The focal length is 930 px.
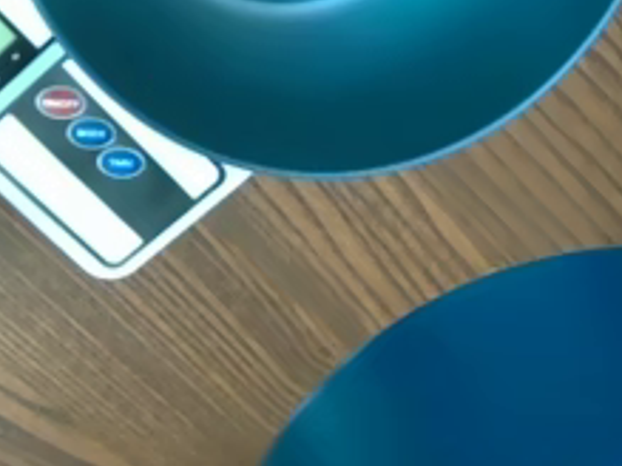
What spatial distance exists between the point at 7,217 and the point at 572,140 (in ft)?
0.725

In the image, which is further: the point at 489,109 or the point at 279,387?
the point at 279,387

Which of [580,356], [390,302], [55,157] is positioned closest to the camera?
[580,356]

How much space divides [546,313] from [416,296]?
29.8cm

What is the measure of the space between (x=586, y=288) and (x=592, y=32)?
17.3 cm

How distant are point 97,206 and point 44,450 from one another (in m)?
0.112

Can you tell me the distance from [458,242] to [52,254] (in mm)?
161

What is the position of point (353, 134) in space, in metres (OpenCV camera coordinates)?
(0.011, -0.027, 0.251)

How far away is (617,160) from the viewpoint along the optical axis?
0.386m

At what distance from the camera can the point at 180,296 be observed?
354 millimetres

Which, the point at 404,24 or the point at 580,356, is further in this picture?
the point at 404,24

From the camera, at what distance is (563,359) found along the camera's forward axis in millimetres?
78

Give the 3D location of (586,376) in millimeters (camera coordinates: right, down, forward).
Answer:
(22, 11, 75)

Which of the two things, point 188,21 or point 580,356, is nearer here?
point 580,356

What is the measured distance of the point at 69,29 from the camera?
0.215 m

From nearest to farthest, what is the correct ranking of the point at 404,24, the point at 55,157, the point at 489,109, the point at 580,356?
1. the point at 580,356
2. the point at 489,109
3. the point at 404,24
4. the point at 55,157

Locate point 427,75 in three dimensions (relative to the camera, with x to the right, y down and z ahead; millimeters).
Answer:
(33, -45, 265)

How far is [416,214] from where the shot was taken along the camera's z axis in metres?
0.369

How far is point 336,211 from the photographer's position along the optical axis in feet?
1.177

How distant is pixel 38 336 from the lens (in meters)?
0.344

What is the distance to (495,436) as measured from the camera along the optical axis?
7.2 centimetres

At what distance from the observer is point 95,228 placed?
318mm
